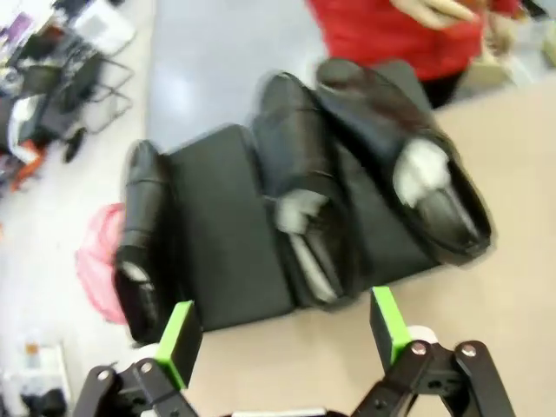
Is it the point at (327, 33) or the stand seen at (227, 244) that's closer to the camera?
The stand seen at (227, 244) is nearer the lens.
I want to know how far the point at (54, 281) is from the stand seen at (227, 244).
My estimate is 96 in.
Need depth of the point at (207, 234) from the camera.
It's roughly 16 in from the lens.
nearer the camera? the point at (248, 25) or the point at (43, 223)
It looks like the point at (248, 25) is nearer.
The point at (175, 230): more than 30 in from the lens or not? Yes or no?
no
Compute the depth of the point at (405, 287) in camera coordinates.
Estimated at 15 in.
